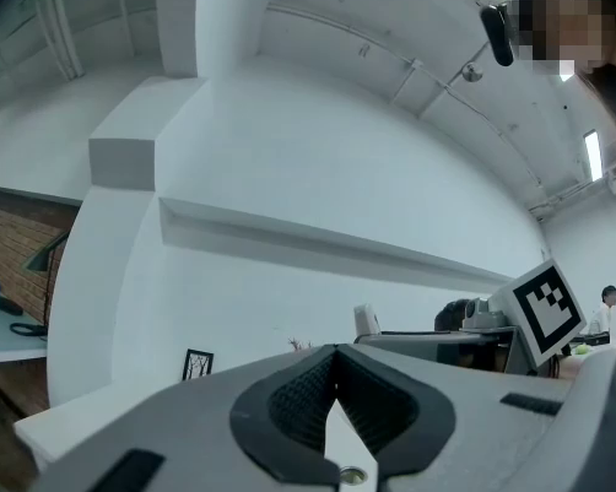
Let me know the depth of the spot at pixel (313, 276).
That's 903 millimeters.
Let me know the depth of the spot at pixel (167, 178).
That's 708 millimeters.
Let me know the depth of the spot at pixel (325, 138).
That's 1054 millimeters.
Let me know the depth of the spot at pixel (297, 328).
That's 799 millimeters.
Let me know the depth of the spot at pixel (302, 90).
That's 1201 millimeters.
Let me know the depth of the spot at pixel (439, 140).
That's 1596 millimeters.
